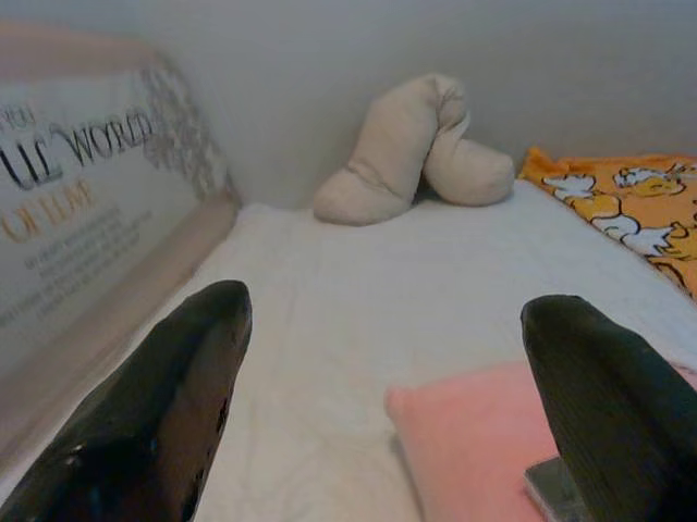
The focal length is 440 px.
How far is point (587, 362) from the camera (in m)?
0.076
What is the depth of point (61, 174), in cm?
68.1
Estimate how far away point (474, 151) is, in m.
1.000
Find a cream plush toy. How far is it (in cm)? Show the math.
Pixel: (415, 127)
Endpoints: (396, 88), (414, 195)
Size in the image = √((414 − 396)² + (195 − 88)²) = 109 px
Actual size ≈ 25.1 cm
Distance from the camera = focal length × actual size ÷ size in the image = 440 × 25.1 ÷ 109 = 101.3 cm
